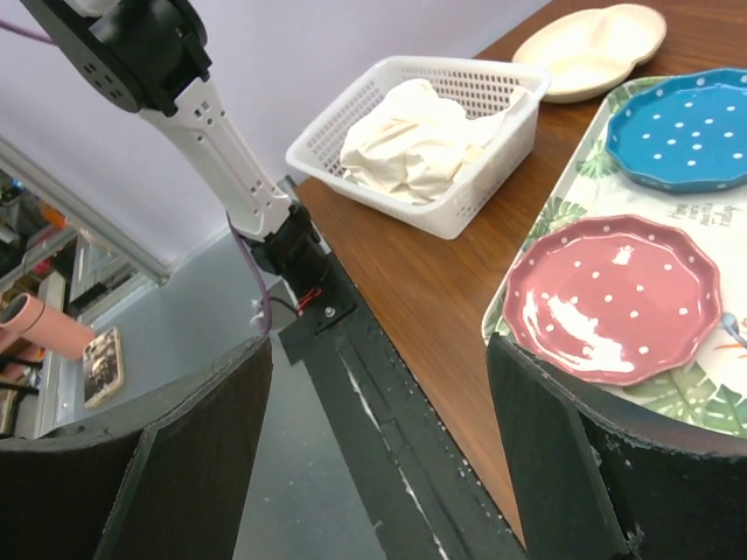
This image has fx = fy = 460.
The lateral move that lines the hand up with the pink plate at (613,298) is 232 millimetres right.
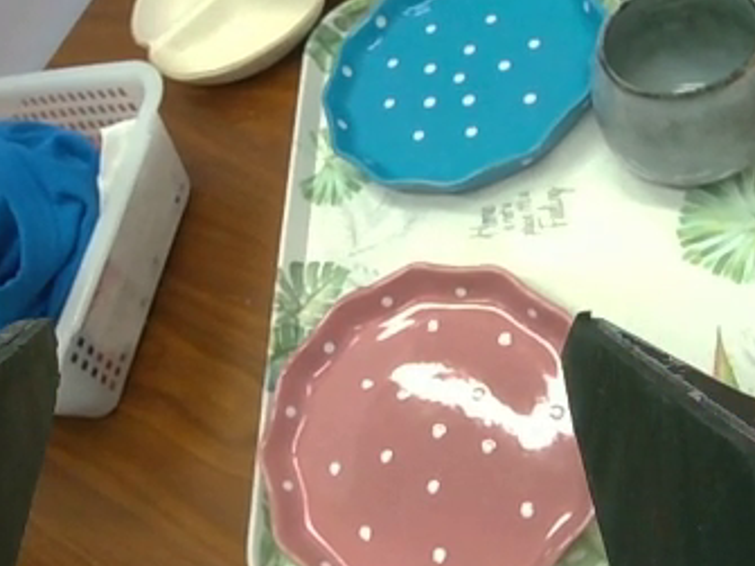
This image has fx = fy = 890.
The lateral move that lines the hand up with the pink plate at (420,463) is 58 millimetres right.
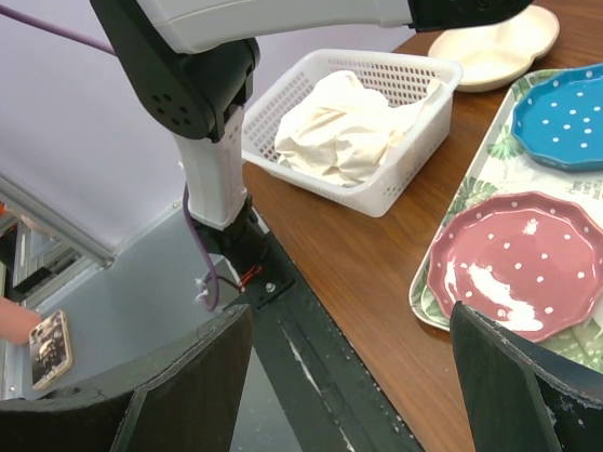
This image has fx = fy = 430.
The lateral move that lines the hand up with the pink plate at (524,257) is 197 millimetres right.
